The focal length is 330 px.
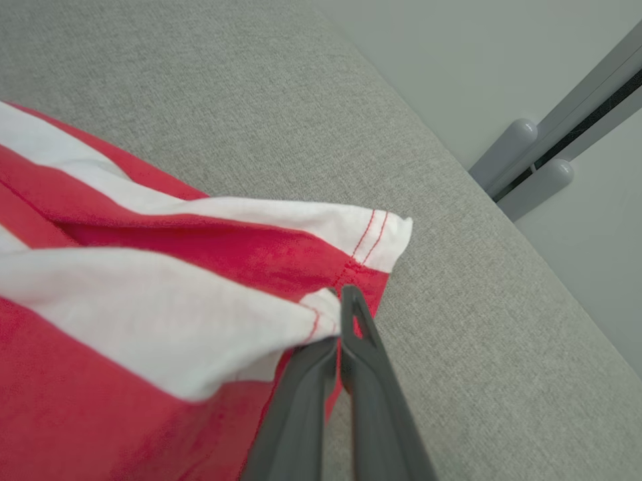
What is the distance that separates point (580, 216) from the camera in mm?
433

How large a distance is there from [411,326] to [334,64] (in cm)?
19.2

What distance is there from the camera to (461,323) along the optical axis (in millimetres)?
147

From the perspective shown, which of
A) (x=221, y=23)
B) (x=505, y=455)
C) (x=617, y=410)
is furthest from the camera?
(x=221, y=23)

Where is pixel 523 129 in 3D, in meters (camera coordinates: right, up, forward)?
(0.276, 0.151, 0.448)

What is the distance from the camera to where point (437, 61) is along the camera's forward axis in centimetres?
51.0

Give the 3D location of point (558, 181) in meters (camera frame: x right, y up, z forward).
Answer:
(0.319, 0.080, 0.434)

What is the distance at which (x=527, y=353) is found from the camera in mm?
146

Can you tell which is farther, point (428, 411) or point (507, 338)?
point (507, 338)

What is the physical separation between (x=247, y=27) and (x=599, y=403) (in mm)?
306

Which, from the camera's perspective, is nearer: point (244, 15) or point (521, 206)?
point (244, 15)

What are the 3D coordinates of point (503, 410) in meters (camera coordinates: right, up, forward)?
(0.077, -0.071, 0.129)

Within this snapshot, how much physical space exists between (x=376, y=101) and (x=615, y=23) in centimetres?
31.0

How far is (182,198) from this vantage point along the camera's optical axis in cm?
14.8

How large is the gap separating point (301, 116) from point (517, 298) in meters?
0.156

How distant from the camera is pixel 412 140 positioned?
21.4 cm

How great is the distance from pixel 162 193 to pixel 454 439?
0.157m

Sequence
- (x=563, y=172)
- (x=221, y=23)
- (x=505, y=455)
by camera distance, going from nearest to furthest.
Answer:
(x=505, y=455), (x=221, y=23), (x=563, y=172)

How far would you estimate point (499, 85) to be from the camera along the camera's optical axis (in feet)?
1.475

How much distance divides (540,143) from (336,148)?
15.16 inches

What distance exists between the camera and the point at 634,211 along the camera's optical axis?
1.245ft

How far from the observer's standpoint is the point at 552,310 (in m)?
0.165
